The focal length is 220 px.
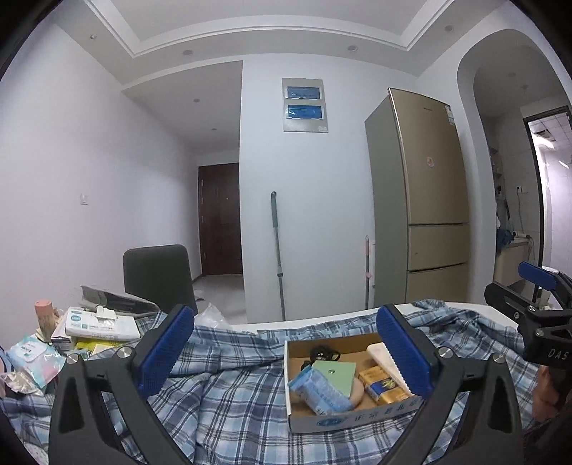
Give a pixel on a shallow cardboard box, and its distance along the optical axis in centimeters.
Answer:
(343, 420), 18.3 centimeters

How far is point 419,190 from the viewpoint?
3.287ft

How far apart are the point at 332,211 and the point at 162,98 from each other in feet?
7.218

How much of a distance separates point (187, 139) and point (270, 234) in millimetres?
2864

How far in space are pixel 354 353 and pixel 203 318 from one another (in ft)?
1.030

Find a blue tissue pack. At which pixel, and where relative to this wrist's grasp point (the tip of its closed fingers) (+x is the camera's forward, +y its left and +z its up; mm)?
(320, 392), offset (81, -41, -142)

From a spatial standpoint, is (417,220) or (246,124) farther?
(246,124)

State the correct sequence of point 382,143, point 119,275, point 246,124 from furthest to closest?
1. point 119,275
2. point 246,124
3. point 382,143

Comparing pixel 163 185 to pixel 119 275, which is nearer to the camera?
pixel 119 275

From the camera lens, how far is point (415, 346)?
0.070 m

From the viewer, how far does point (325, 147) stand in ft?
4.778

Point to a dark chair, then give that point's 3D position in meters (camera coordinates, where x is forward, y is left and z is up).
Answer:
(157, 277), at (0.905, 0.606, -0.171)

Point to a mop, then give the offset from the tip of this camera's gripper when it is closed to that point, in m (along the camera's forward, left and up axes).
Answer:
(278, 250), offset (1.344, 0.050, -0.028)

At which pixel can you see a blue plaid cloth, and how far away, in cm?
(229,390), 27.3 cm

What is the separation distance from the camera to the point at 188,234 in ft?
11.577

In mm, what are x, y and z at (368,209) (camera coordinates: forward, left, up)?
(1497, -592, 231)

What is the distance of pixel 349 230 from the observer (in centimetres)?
150.0

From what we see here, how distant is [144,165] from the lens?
2.070 metres

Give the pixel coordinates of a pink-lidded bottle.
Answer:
(45, 315)

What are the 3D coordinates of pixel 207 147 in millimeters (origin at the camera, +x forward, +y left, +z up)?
(3695, 1486, 1781)

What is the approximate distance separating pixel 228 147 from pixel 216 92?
6.684 ft

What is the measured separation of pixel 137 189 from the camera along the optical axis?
6.428ft

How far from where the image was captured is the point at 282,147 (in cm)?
144.6
